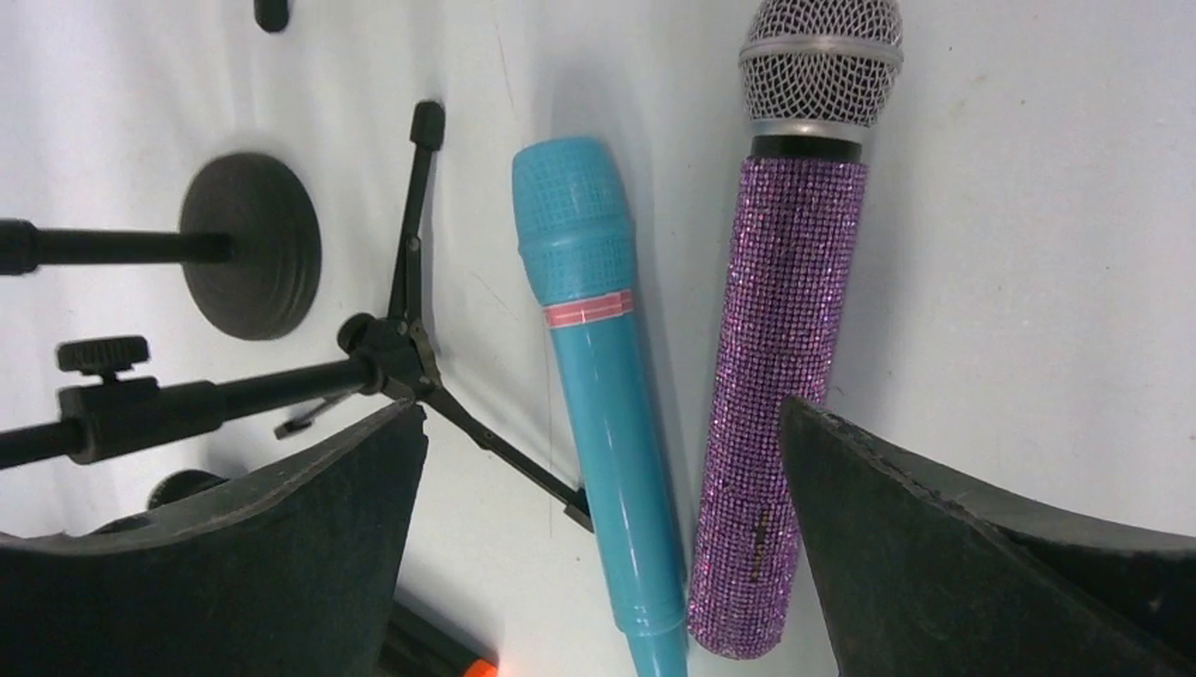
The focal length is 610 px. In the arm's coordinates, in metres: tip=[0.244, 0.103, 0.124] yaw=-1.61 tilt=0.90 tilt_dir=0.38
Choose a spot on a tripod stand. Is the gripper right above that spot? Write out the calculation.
Tripod stand: at (126, 416)
Spot straight below the gripper: (706, 368)
Error right in the picture: about -0.140 m
Error up in the picture: about -0.008 m
Picture right, in the arm's axes = (cos(yaw), sin(yaw)) = (cos(-1.61), sin(-1.61)) = (-0.039, -0.999)
Picture up, in the arm's axes = (-sin(yaw), cos(yaw)) = (0.999, -0.039)
Move = error right * picture right + error up * picture up = -0.140 * (-0.039, -0.999) + (-0.008) * (0.999, -0.039) = (-0.003, 0.140) m
Goal = tip + move = (0.244, 0.103) + (-0.003, 0.140) = (0.241, 0.243) m
Distance to move = sqrt((-0.003)^2 + 0.140^2) = 0.140 m
Lined up (within 0.02 m)? 0.140 >= 0.02, so no
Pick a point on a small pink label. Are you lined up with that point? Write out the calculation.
Small pink label: at (570, 313)
Spot straight below the gripper: (706, 368)
Error right in the picture: about -0.049 m
Error up in the picture: about 0.019 m
Picture right, in the arm's axes = (cos(yaw), sin(yaw)) = (cos(-1.61), sin(-1.61)) = (-0.039, -0.999)
Picture up, in the arm's axes = (-sin(yaw), cos(yaw)) = (0.999, -0.039)
Move = error right * picture right + error up * picture up = -0.049 * (-0.039, -0.999) + 0.019 * (0.999, -0.039) = (0.021, 0.048) m
Goal = tip + move = (0.244, 0.103) + (0.021, 0.048) = (0.265, 0.151) m
Distance to move = sqrt(0.021^2 + 0.048^2) = 0.052 m
Lined up (within 0.02 m)? 0.052 >= 0.02, so no
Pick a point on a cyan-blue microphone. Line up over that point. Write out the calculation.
Cyan-blue microphone: at (570, 203)
Spot straight below the gripper: (706, 368)
Error right in the picture: about -0.046 m
Error up in the picture: about 0.060 m
Picture right, in the arm's axes = (cos(yaw), sin(yaw)) = (cos(-1.61), sin(-1.61)) = (-0.039, -0.999)
Picture up, in the arm's axes = (-sin(yaw), cos(yaw)) = (0.999, -0.039)
Move = error right * picture right + error up * picture up = -0.046 * (-0.039, -0.999) + 0.060 * (0.999, -0.039) = (0.062, 0.044) m
Goal = tip + move = (0.244, 0.103) + (0.062, 0.044) = (0.306, 0.147) m
Distance to move = sqrt(0.062^2 + 0.044^2) = 0.076 m
Lined up before moving (within 0.02 m)? 0.076 >= 0.02, so no
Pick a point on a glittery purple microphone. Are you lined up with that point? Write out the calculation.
Glittery purple microphone: at (820, 55)
Spot straight below the gripper: (706, 368)
Error right in the picture: about 0.041 m
Error up in the picture: about 0.097 m
Picture right, in the arm's axes = (cos(yaw), sin(yaw)) = (cos(-1.61), sin(-1.61)) = (-0.039, -0.999)
Picture up, in the arm's axes = (-sin(yaw), cos(yaw)) = (0.999, -0.039)
Move = error right * picture right + error up * picture up = 0.041 * (-0.039, -0.999) + 0.097 * (0.999, -0.039) = (0.095, -0.045) m
Goal = tip + move = (0.244, 0.103) + (0.095, -0.045) = (0.339, 0.058) m
Distance to move = sqrt(0.095^2 + (-0.045)^2) = 0.105 m
Lined up (within 0.02 m)? 0.105 >= 0.02, so no
